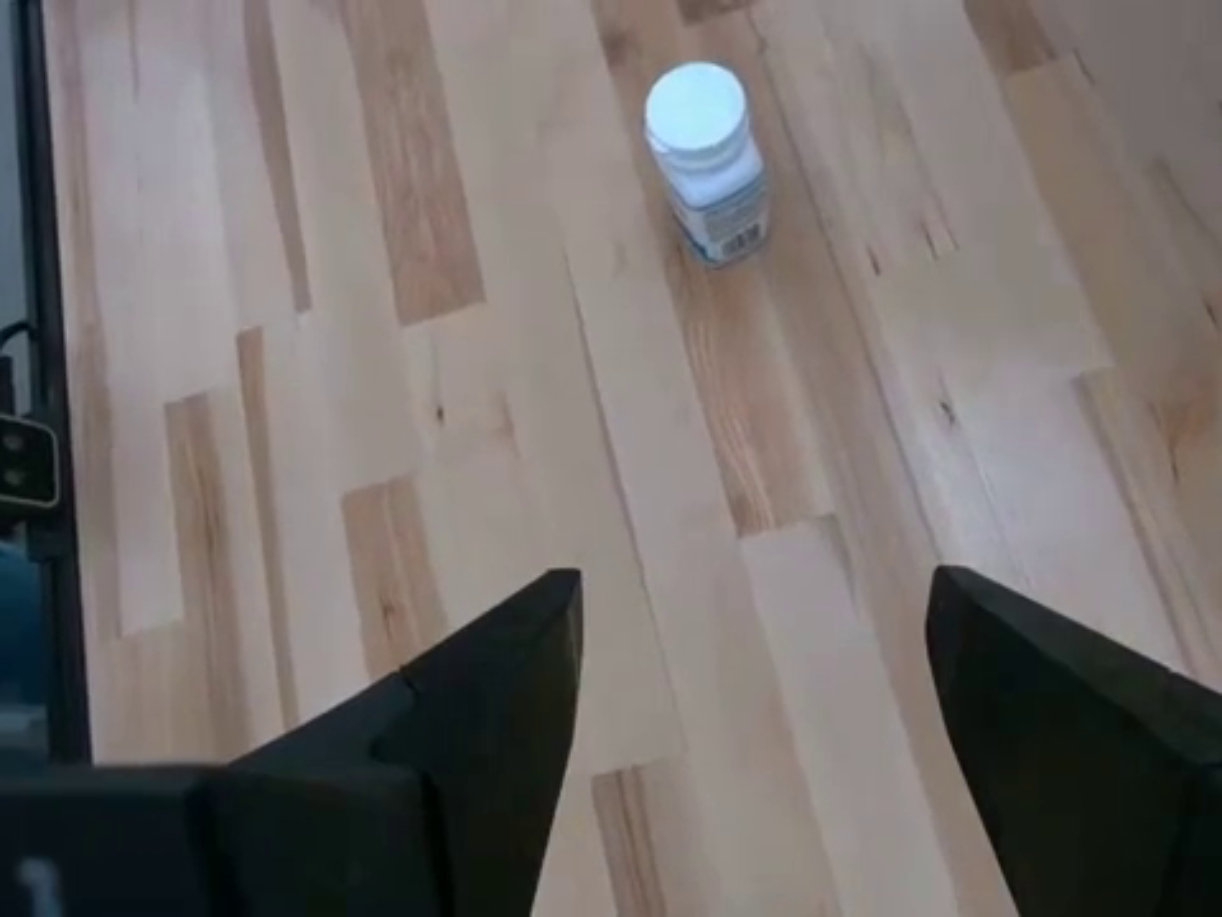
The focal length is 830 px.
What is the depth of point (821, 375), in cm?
37.4
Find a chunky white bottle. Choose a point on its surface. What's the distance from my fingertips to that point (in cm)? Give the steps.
Where the fingertips would meet: at (759, 607), depth: about 10.9 cm
Chunky white bottle: at (698, 123), depth: about 31.8 cm
Ahead = object depth - fingertip depth = 31.8 - 10.9 = 20.9 cm
Right of the fingertips: about -0.3 cm
Down from the fingertips: about -15.1 cm
Distance = sqrt(ahead^2 + right^2 + down^2) = sqrt(20.9^2 + (-0.3)^2 + (-15.1)^2) = 25.8 cm
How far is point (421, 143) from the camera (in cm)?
43.8
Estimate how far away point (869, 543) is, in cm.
35.3
